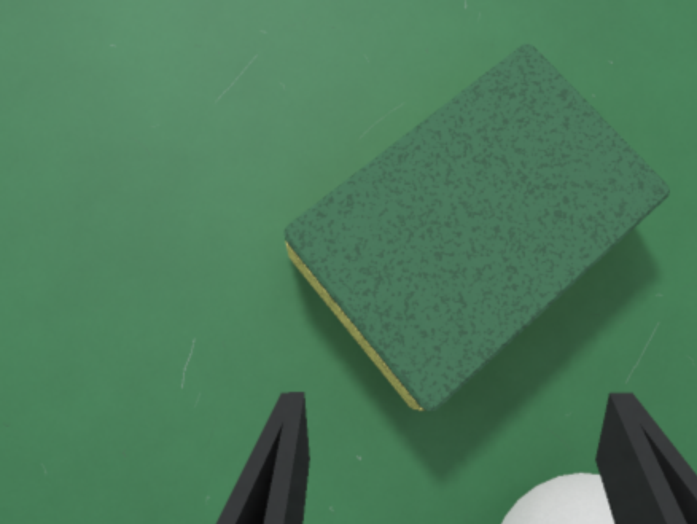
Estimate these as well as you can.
<question>The sponge: how far in front of the fingers, along the direction the hand points?</question>
<answer>9 centimeters</answer>
<question>Horizontal alignment with the sponge requires moving which way, left or right?</question>
<answer>right</answer>
<question>How far are the pincers' tips from the spot at [144, 58]?</question>
<answer>18 centimeters</answer>
